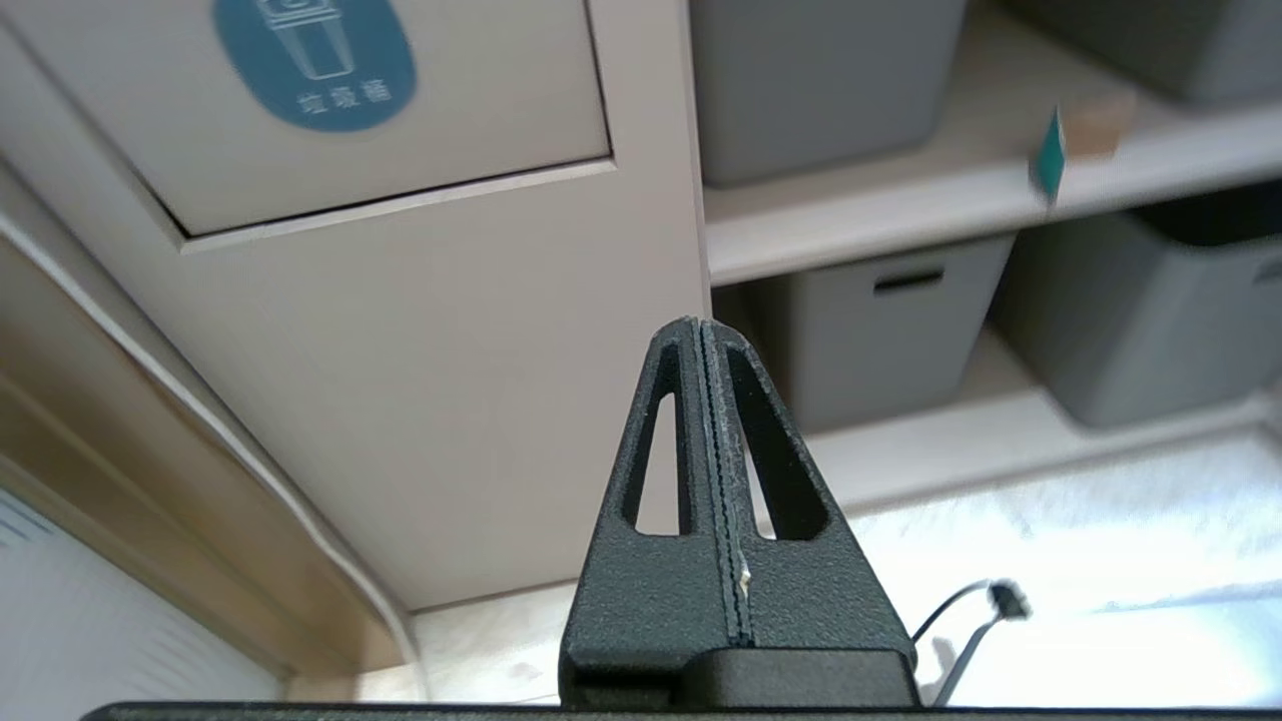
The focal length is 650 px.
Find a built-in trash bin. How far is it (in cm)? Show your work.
Pixel: (482, 89)
Edges: (93, 118), (604, 118)
Size in pixels = 604 - 93 = 511 px
Actual size ≈ 30.0 cm
Distance = focal length * actual size / size in pixels = 650 * 30.0 / 511 = 38.2 cm
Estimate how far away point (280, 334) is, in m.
0.495
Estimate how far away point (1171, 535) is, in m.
0.773
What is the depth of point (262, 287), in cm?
46.4
